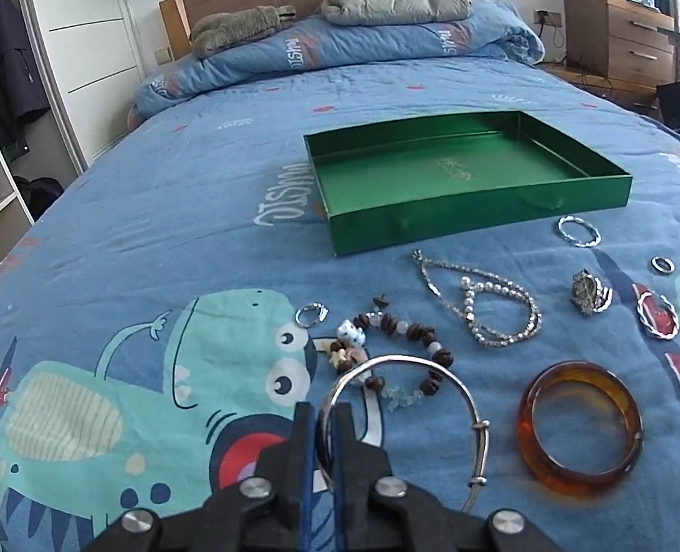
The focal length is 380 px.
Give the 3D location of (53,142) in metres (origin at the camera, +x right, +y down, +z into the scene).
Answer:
(-1.126, -0.568, 1.145)

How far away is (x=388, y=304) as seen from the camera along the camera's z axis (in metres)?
0.25

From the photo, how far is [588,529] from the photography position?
0.390ft

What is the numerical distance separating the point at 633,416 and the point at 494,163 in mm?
308

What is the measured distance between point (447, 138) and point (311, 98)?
1.481ft

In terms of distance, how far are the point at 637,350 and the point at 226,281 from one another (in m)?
0.30

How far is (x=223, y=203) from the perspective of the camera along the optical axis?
402 millimetres

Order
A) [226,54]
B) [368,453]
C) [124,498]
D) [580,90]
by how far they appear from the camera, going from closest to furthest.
[368,453] < [124,498] < [580,90] < [226,54]

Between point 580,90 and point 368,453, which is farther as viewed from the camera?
point 580,90

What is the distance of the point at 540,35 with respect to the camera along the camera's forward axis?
4.931ft

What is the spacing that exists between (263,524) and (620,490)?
17.4 cm

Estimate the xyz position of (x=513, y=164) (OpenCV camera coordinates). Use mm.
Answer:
(193, -127, 382)

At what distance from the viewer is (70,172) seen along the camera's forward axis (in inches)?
48.74

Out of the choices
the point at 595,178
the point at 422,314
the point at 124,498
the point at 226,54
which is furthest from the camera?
the point at 226,54

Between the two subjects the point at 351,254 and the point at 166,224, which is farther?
the point at 166,224

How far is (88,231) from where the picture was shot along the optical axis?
0.45m

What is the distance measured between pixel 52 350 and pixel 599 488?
16.25 inches

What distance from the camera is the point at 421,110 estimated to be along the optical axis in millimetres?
615

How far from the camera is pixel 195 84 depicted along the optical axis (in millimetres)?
1212

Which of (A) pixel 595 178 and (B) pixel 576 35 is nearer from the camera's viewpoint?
(A) pixel 595 178

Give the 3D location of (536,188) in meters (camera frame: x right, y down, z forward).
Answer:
(0.159, -0.074, 0.277)

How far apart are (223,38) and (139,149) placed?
0.69 meters

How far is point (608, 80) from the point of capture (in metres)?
1.27
